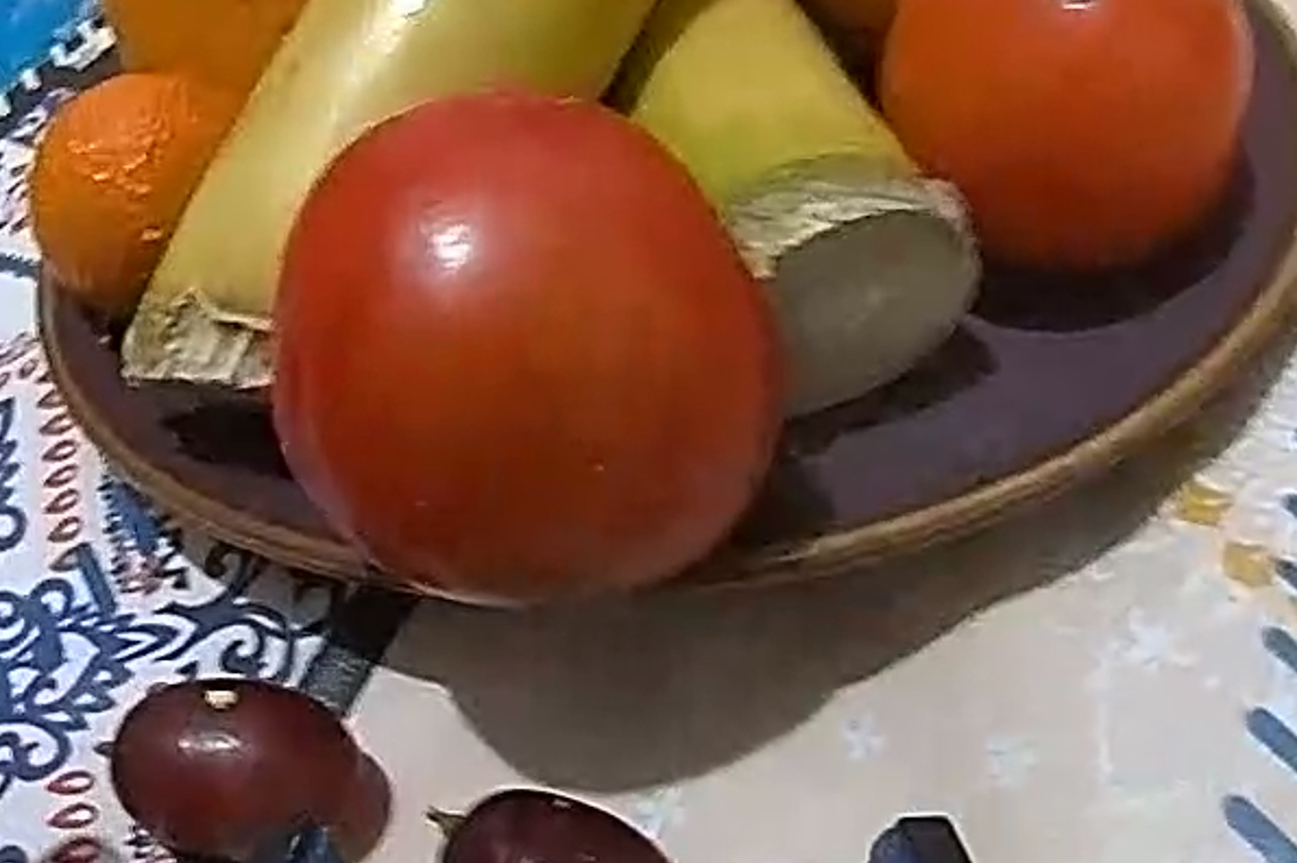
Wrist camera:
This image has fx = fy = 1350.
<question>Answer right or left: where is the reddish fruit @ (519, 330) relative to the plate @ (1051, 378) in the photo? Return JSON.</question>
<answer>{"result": "left"}</answer>
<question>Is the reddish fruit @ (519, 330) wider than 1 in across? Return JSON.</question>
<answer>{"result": true}</answer>
